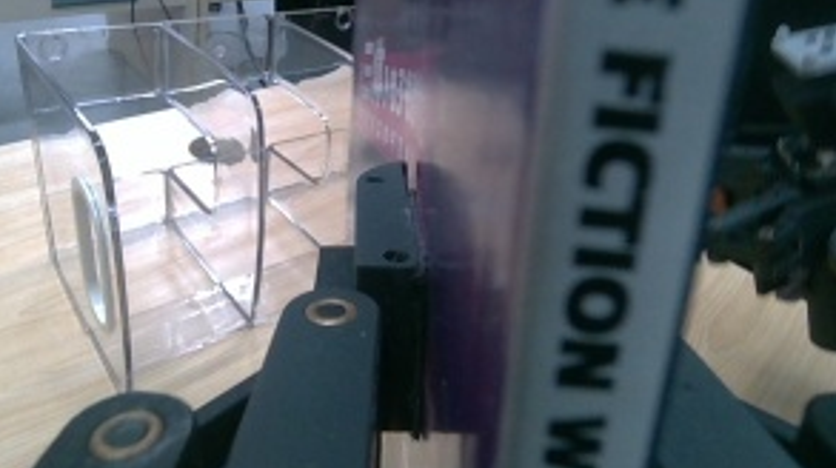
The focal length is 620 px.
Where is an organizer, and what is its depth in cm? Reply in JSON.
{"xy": [226, 115], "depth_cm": 33.5}
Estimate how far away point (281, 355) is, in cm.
6.8
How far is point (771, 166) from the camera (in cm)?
29.5
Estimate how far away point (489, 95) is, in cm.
5.5
